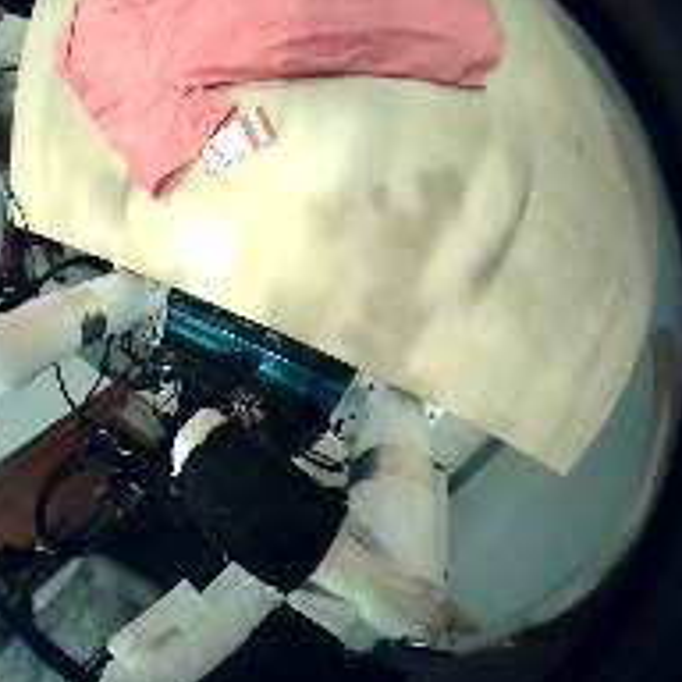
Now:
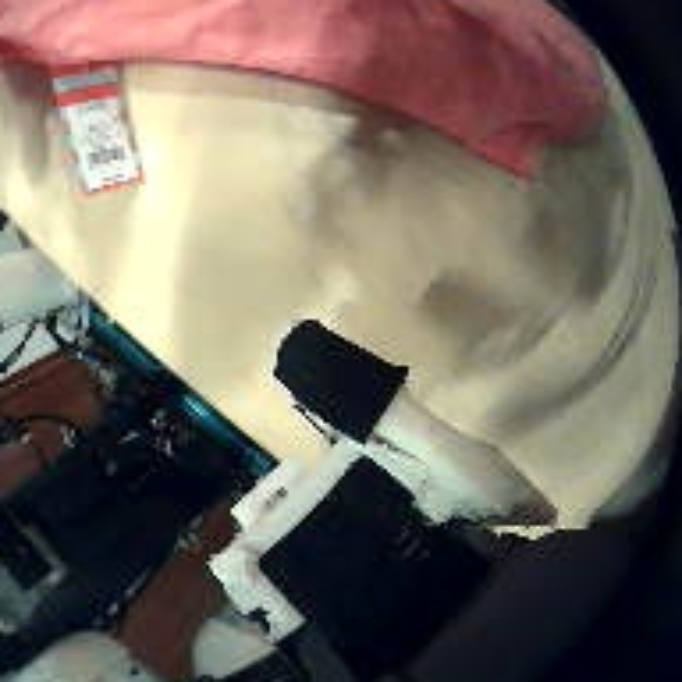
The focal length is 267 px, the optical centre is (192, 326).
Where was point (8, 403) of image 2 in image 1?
[44, 456]
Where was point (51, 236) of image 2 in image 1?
[147, 252]
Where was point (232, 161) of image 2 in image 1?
[296, 182]
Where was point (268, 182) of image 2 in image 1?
[316, 189]
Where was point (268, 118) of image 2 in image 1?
[311, 160]
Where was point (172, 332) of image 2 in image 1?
[265, 290]
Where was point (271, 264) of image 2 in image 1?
[325, 229]
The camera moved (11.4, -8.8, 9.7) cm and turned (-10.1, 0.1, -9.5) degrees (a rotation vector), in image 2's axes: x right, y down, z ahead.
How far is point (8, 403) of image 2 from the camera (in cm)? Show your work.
Match in image 1: (44, 456)
Lens distortion: too large to triangulate
Depth by eye ≈ 133.5 cm
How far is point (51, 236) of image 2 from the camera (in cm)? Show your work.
Match in image 1: (147, 252)
Lens distortion: too large to triangulate
Depth by eye ≈ 27.1 cm
